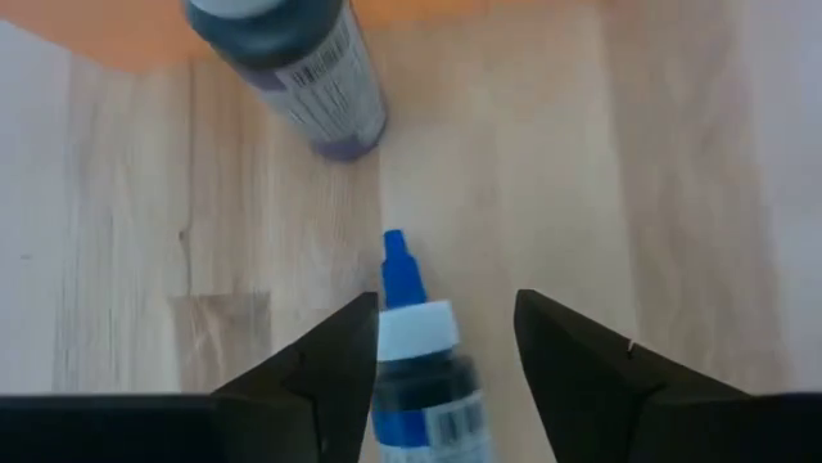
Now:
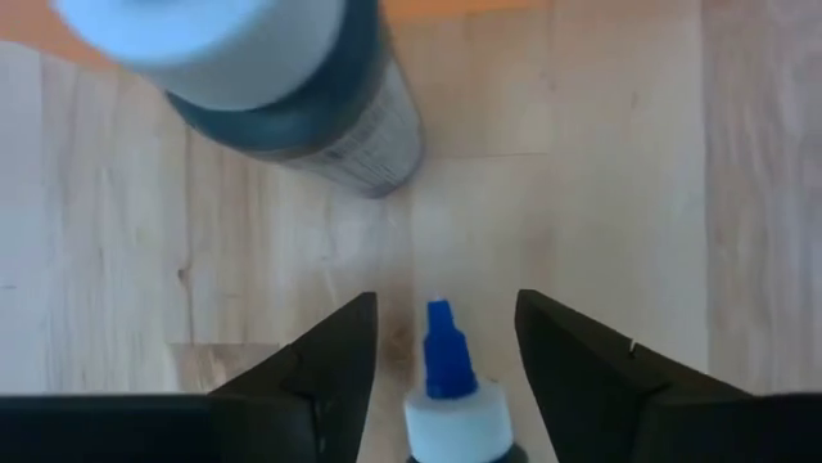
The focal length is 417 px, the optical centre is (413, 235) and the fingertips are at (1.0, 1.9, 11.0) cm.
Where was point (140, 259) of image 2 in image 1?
[146, 225]
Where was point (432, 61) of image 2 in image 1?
[393, 52]
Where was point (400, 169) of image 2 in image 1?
[366, 122]
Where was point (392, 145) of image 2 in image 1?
[355, 89]
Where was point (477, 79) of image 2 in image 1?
[429, 67]
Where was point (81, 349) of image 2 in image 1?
[89, 309]
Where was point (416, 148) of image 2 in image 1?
[379, 110]
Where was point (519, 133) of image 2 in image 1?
[464, 116]
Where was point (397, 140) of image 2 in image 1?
[359, 86]
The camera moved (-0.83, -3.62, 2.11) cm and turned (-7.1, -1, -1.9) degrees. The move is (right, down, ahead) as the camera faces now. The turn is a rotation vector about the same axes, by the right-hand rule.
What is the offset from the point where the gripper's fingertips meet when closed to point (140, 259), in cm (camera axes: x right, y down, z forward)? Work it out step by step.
In image 1: (146, 225)
Lens distortion: small
With the camera's turn undone = (146, 225) rotated by (7.1, 1, 1.9) degrees = (154, 164)
Shift in y = 164 - 259 = -95 px
Pixels from centre = 164 - 235 = -71 px
Depth = (focal length × move down - pixels from centre × move ahead) / shift = (417 × (-3.62) - (-71) × 2.11) / (-95) = (-1509.54 - (-149.81)) / (-95) = -1359.73 / (-95) = 14.3 cm
Right of the camera = (x - centre x) × depth / focal length = (140 - 413) × 14.3 / 417 = -9.4 cm
Down from the camera = (y - centre y) × depth / focal length = (259 - 235) × 14.3 / 417 = 0.8 cm
From the fingertips = (right, down, depth) - fingertips = (-9.4, 0.8, 14.3) - (1.0, 1.9, 11.0) = (-10.4, -1.1, 3.3) cm
Is that point where the fingertips would close? no
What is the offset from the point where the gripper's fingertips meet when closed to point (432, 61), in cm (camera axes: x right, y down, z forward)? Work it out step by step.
In image 1: (393, 52)
Lens distortion: small
With the camera's turn undone = (393, 52) rotated by (7.1, 1, 1.9) degrees = (407, -14)
Shift in y = -14 - 61 = -75 px
Pixels from centre = -14 - 235 = -249 px
Depth = (focal length × move down - pixels from centre × move ahead) / shift = (417 × (-3.62) - (-249) × 2.11) / (-75) = (-1509.54 - (-525.39)) / (-75) = -984.15 / (-75) = 13.1 cm
Right of the camera = (x - centre x) × depth / focal length = (432 - 413) × 13.1 / 417 = 0.6 cm
Down from the camera = (y - centre y) × depth / focal length = (61 - 235) × 13.1 / 417 = -5.5 cm
From the fingertips = (right, down, depth) - fingertips = (0.6, -5.5, 13.1) - (1.0, 1.9, 11.0) = (-0.4, -7.4, 2.1) cm
Is that point where the fingertips would close? no
